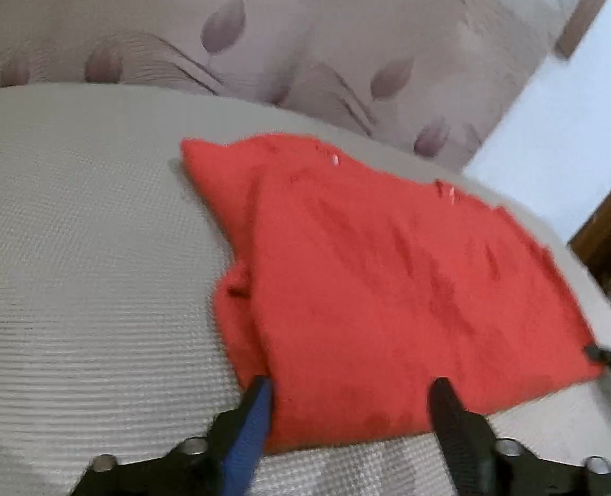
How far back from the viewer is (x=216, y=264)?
17.9 centimetres

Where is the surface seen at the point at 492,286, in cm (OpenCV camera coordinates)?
(16.2, 3.0, 25.0)

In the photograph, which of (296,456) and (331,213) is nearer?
(296,456)

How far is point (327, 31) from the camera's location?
352 mm

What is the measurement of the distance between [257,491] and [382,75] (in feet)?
1.525

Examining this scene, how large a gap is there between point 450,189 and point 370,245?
256mm

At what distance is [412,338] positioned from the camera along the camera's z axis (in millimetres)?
173

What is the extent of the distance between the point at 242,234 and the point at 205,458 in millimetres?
132

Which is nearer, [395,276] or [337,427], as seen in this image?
[337,427]

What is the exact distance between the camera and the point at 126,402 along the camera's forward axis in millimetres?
105

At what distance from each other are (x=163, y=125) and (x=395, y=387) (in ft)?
0.982

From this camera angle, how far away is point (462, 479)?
64mm

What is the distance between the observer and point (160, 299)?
0.148 m

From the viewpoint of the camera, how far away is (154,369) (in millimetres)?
121

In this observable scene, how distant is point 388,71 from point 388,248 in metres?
0.307

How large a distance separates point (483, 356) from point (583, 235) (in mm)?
922

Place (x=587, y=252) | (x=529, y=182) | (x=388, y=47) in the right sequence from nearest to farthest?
(x=388, y=47) < (x=529, y=182) < (x=587, y=252)

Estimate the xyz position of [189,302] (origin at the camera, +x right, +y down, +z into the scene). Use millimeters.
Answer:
(-58, 25, 153)

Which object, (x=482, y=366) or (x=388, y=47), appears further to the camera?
(x=388, y=47)

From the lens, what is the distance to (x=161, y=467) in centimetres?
6.3

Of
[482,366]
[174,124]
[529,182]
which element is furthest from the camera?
[529,182]

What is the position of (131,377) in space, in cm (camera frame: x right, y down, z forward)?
(-7.4, 5.0, 11.4)

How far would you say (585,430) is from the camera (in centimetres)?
17.4
